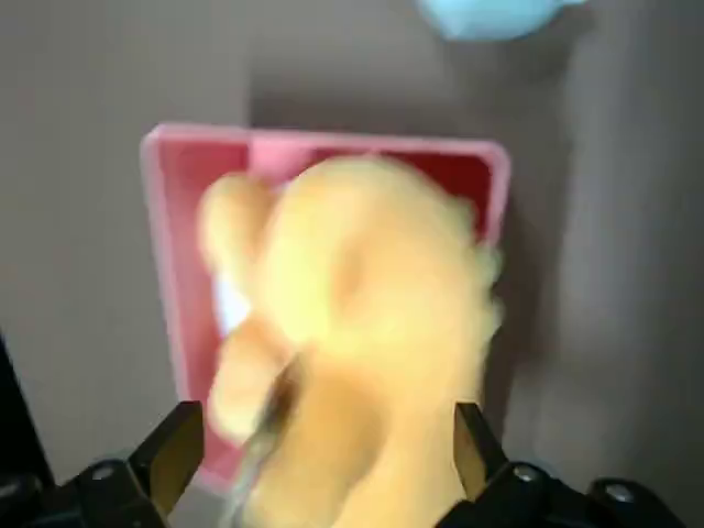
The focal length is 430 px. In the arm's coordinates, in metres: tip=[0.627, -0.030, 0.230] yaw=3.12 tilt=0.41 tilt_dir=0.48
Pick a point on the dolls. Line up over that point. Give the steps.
Dolls: at (363, 286)
Going straight down, the gripper lands at: (378, 342)
Gap right in the picture ≈ -0.012 m
Gap up in the picture ≈ 0.024 m
Picture right, in the arm's axes = (cos(yaw), sin(yaw)) = (cos(3.12), sin(3.12)) = (-1.000, 0.022)
Picture up, in the arm's axes = (-sin(yaw), cos(yaw)) = (-0.022, -1.000)
Move = gap right * picture right + gap up * picture up = -0.012 * (-1.000, 0.022) + 0.024 * (-0.022, -1.000) = (0.011, -0.024) m
Target = tip + move = (0.627, -0.030) + (0.011, -0.024) = (0.638, -0.054) m
Length of the move = sqrt(0.011^2 + (-0.024)^2) = 0.026 m
Lined up already (within 0.02 m)? 0.026 >= 0.02, so no
